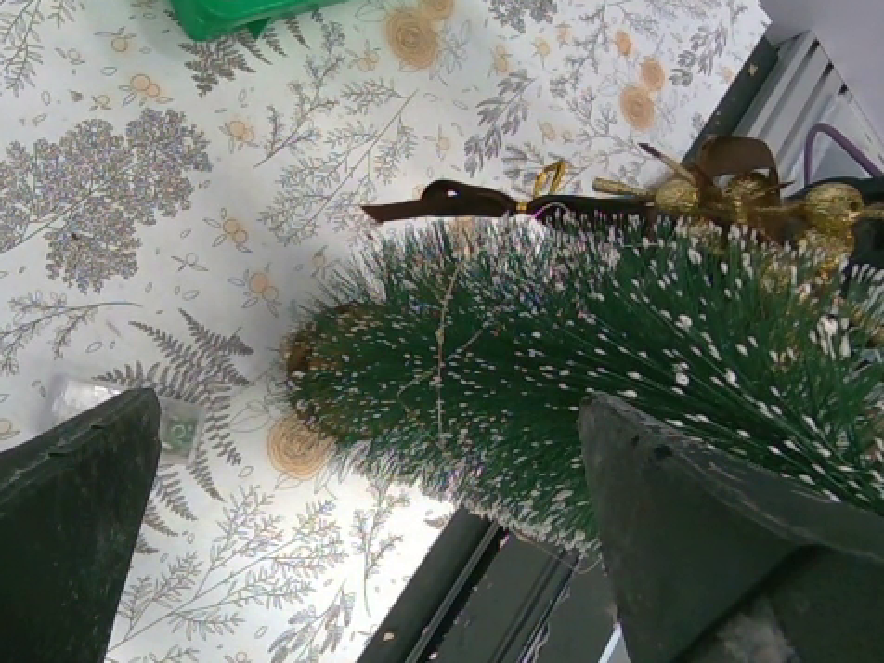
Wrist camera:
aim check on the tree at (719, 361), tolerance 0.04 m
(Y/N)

N

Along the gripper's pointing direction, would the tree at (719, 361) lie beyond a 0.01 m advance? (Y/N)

Y

